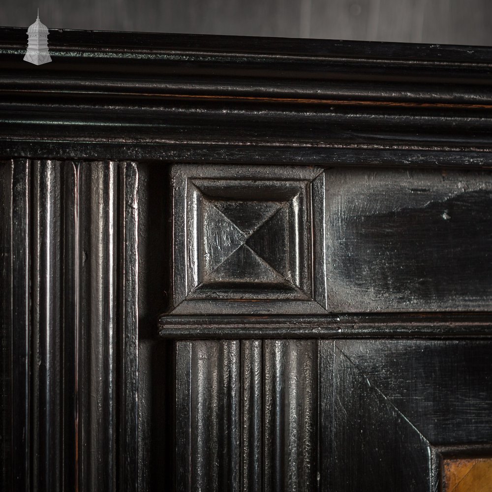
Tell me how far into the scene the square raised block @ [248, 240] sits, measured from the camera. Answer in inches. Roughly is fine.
About 13 in.
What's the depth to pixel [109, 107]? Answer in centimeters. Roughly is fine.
About 31 cm.
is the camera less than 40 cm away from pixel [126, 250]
Yes.
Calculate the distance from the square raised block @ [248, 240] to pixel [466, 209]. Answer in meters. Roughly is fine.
About 0.11 m.
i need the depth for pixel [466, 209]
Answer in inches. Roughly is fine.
About 13 in.
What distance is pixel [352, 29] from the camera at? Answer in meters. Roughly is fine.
About 0.35 m.
